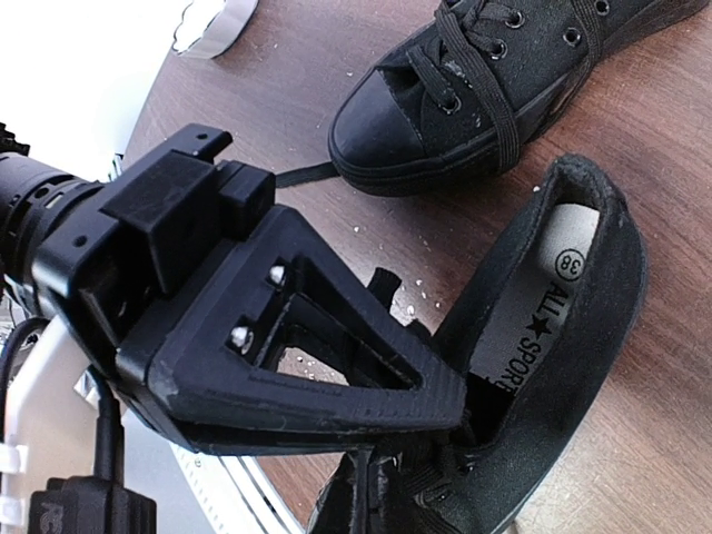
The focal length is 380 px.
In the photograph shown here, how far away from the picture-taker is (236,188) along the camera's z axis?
0.094 meters

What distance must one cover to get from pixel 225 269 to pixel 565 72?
6.01 inches

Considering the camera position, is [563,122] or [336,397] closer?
[336,397]

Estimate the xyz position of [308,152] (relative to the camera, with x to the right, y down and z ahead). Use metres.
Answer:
(-0.038, -0.081, 0.265)

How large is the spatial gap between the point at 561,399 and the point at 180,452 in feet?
1.264

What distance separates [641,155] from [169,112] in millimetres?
545

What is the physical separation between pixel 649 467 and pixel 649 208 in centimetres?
11.6

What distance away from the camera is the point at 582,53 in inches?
4.84

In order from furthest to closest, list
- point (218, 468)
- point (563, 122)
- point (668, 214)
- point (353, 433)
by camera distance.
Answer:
point (218, 468) > point (563, 122) > point (668, 214) > point (353, 433)

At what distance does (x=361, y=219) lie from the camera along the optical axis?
0.229 m

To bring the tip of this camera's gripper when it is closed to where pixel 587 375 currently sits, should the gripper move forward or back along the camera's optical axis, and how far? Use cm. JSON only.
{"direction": "forward", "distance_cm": 1.7}

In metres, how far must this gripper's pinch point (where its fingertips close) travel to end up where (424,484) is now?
0.043

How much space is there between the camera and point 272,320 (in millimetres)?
95

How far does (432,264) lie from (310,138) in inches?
5.38

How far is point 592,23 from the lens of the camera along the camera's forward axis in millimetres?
106

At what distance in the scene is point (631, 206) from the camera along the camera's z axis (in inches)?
5.40

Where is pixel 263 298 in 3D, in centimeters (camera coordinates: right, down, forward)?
(-2.4, 0.8, 8.9)

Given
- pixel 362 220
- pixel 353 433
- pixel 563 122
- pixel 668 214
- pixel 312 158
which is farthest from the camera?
pixel 312 158

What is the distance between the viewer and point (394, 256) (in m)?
0.212

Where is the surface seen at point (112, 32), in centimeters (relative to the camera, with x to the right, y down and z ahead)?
(-43.8, -40.8, 47.6)

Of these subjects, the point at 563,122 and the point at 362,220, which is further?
the point at 362,220

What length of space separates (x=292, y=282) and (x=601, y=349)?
0.102 m

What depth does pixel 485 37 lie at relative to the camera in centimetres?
13.4

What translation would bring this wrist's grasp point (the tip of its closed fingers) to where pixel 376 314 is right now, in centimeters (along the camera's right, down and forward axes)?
(0.3, -4.1, 1.3)

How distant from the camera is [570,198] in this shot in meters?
0.102

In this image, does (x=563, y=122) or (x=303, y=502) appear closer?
(x=563, y=122)

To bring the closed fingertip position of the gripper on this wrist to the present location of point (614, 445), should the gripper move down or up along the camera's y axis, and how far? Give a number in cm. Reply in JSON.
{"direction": "down", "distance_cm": 2.6}
